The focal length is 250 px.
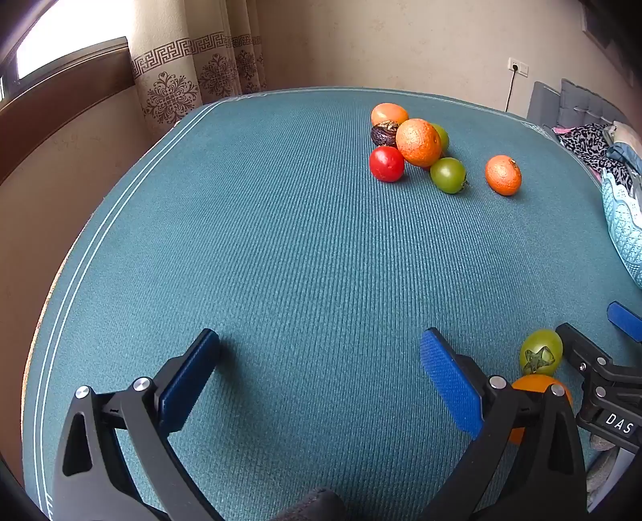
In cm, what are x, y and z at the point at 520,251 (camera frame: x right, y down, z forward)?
(15.0, -0.9, 13.8)

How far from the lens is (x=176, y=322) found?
117mm

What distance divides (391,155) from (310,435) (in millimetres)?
184

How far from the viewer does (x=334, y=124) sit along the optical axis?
25.5 cm

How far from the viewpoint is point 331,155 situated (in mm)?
209

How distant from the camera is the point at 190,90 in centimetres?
41.4

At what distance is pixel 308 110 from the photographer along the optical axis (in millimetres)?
287

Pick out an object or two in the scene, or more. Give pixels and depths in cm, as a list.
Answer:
- red tomato [386, 163]: 16.9 cm
- table [280, 261]: 14.0 cm

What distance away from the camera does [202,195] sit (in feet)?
0.600

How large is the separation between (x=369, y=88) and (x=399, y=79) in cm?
100.0

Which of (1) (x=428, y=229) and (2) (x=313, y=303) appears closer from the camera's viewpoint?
(2) (x=313, y=303)

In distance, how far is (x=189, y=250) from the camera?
0.148 metres

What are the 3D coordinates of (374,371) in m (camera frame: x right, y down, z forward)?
(0.025, 0.048, 0.101)

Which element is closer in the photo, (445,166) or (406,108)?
(445,166)

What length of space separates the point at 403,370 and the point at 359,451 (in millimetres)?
42

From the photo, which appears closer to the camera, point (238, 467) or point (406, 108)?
point (238, 467)

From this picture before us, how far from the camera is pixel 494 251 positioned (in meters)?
0.139
